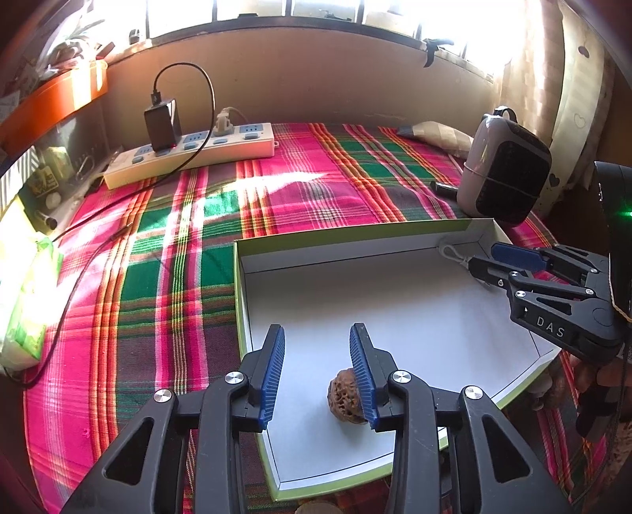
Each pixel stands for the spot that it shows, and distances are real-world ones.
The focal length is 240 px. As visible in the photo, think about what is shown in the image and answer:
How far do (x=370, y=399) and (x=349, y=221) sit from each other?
0.175 meters

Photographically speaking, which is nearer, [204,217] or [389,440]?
[389,440]

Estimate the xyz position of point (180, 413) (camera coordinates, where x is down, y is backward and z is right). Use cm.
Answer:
(4.8, -6.1, -4.5)

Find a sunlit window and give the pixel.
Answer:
(351, 10)

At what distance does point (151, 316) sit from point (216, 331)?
5.5 centimetres

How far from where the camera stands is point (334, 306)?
16.5 centimetres

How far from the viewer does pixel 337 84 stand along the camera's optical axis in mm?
388

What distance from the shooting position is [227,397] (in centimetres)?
6.7

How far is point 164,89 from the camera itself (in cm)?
30.3

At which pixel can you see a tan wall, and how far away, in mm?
[316,91], 394 mm

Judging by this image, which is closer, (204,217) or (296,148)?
(204,217)

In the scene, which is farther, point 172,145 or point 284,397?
point 172,145

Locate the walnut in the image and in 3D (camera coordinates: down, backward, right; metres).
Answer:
[348,397], at (0.063, -0.106, 0.016)

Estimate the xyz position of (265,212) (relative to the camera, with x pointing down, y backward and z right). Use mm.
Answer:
(-52, -219, -47)

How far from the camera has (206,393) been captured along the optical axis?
6.8 centimetres

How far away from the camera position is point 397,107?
441 millimetres

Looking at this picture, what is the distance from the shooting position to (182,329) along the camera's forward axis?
144 mm

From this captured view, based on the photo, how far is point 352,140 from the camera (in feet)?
1.163

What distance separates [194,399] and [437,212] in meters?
0.282

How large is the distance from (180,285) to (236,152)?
0.638ft
